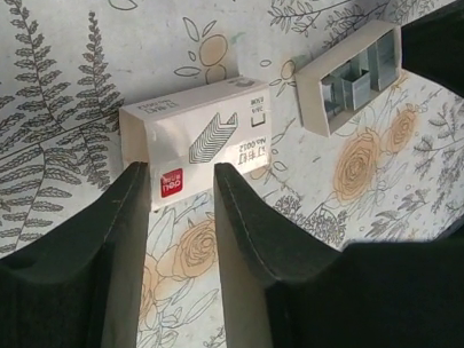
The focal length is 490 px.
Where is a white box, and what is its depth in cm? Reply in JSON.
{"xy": [193, 128], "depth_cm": 15.6}
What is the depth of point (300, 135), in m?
0.222
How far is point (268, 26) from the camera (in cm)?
18.9
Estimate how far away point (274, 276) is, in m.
0.062
